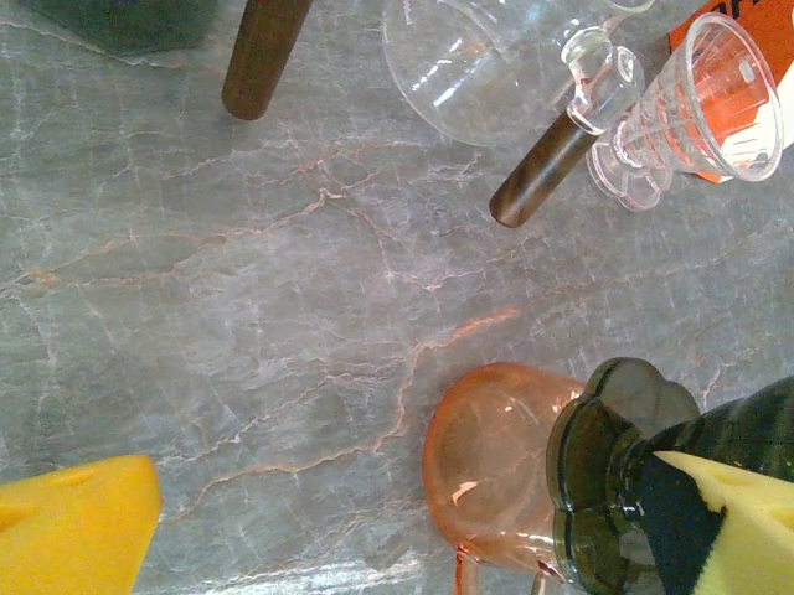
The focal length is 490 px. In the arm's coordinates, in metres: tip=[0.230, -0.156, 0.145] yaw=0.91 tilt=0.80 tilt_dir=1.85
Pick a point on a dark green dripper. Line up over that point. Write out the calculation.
Dark green dripper: at (633, 414)
Where the gripper would land: (236, 427)
Error right in the image ≈ 0.129 m
Error up in the image ≈ 0.005 m
Image right, in the arm's axes = (cos(yaw), sin(yaw)) = (cos(0.91), sin(0.91)) = (0.614, 0.790)
Image up, in the arm's axes = (-sin(yaw), cos(yaw)) = (-0.790, 0.614)
Move = error right × image right + error up × image up = 0.129 × (0.614, 0.790) + 0.005 × (-0.790, 0.614) = (0.075, 0.105) m
Goal = tip + move = (0.230, -0.156) + (0.075, 0.105) = (0.305, -0.051) m
Length of the move = √(0.075² + 0.105²) = 0.129 m
Lined up to begin with (within 0.02 m)? 0.129 ≥ 0.02, so no
